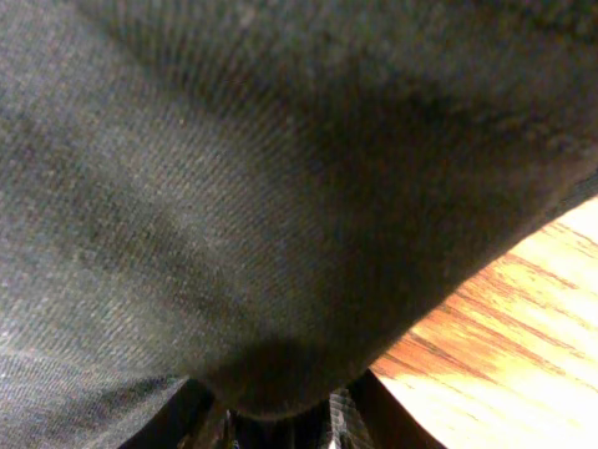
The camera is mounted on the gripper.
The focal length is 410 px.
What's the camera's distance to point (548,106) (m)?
Point (548,106) sits about 0.065 meters away.
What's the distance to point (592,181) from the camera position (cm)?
Around 7.2 centimeters.
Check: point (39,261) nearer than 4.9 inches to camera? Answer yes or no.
yes
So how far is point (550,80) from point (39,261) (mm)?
89 millimeters
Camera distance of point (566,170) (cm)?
I'd estimate 7.0 centimeters.
